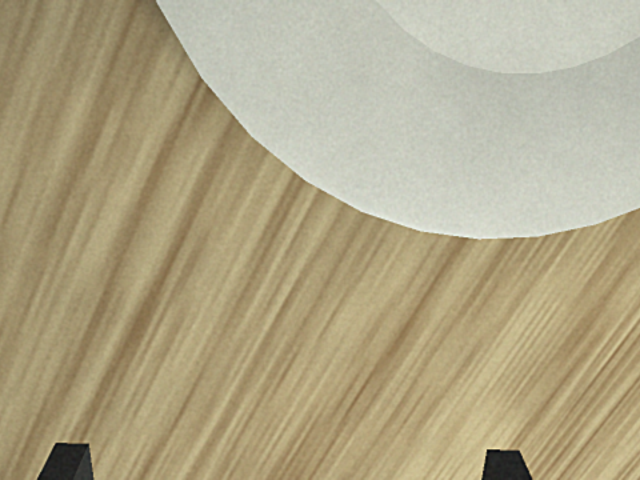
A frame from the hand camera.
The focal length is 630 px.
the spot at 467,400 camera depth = 253 millimeters.
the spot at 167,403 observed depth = 224 millimeters.
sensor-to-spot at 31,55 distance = 167 millimeters.
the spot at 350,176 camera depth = 185 millimeters.
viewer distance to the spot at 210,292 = 209 millimeters.
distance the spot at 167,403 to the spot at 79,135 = 100 millimeters.
